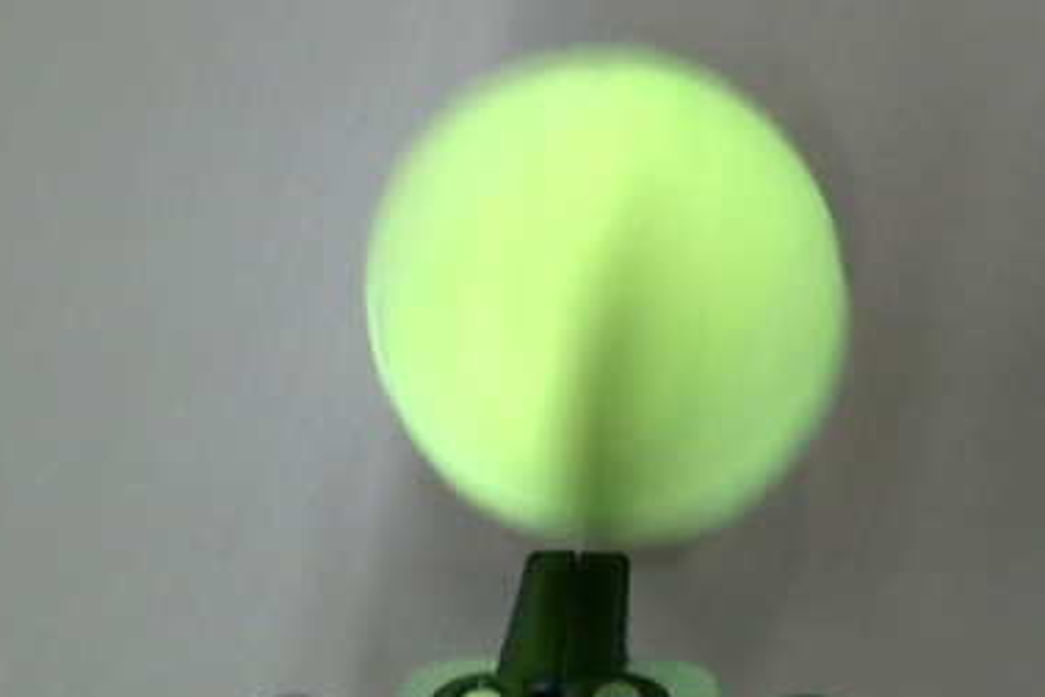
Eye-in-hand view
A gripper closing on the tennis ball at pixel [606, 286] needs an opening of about 76 millimetres.
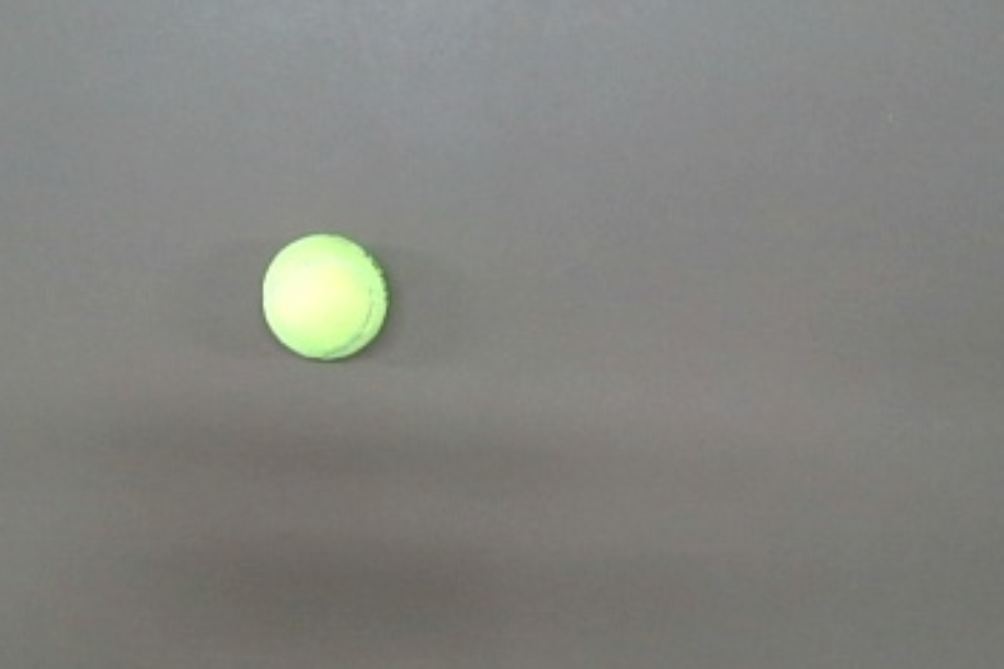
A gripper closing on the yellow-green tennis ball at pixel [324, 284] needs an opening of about 64 millimetres.
